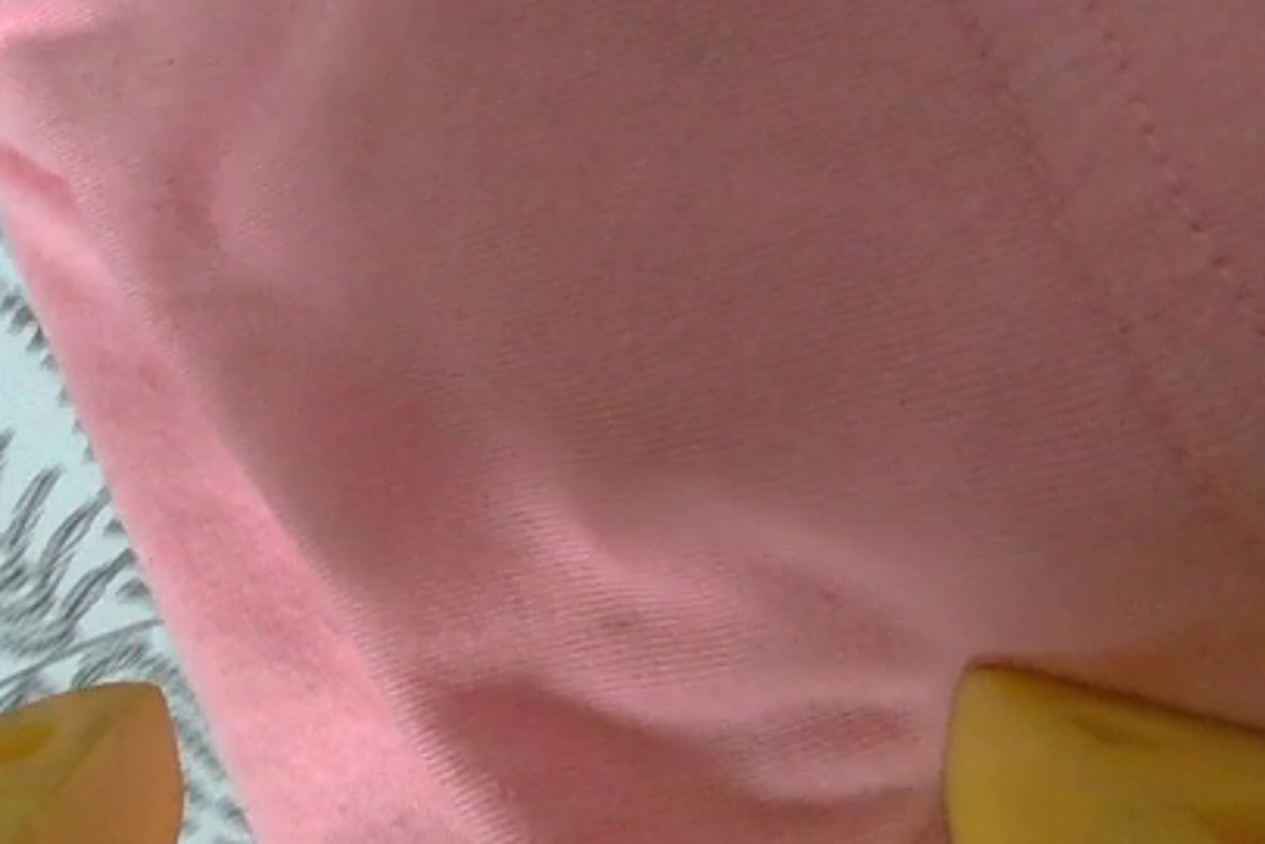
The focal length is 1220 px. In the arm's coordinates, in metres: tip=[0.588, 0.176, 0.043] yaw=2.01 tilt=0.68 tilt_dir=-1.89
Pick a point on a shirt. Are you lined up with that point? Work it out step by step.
Shirt: pixel (727, 147)
Where the gripper would land if lowered straight down: (595, 711)
Offset right in the picture ~ 0.012 m
Offset up in the picture ~ 0.044 m
Picture right, in the arm's axes = (cos(yaw), sin(yaw)) = (cos(2.01), sin(2.01)) = (-0.425, 0.905)
Picture up, in the arm's axes = (-sin(yaw), cos(yaw)) = (-0.905, -0.425)
Move = offset right * picture right + offset up * picture up = 0.012 * (-0.425, 0.905) + 0.044 * (-0.905, -0.425) = (-0.045, -0.008) m
Goal = tip + move = (0.588, 0.176) + (-0.045, -0.008) = (0.543, 0.168) m
Distance to move = sqrt((-0.045)**2 + (-0.008)**2) = 0.046 m
Lined up (within 0.02 m)? 0.046 >= 0.02, so no
